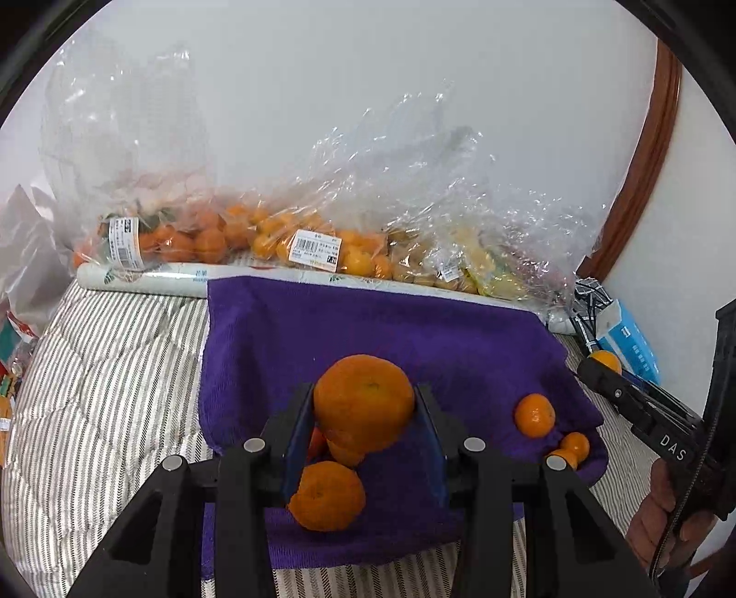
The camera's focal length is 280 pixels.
I want to know how far the purple towel at <414, 331> is from the camera. Answer in centimeters.
27.4 cm
Give an estimate of the distance between the surface at <152, 464> and the purple towel at <414, 331>. Answer in centimeters.
25.6 cm
Let me know the depth of the surface at <152, 464>. Answer in centimeters.
13.4 cm
I'd like the distance from the camera to the large mandarin at <364, 400>. Answer in centimeters.
9.6 cm
The surface at <496, 192> closer than the surface at <271, 278>? (Y/N)
N
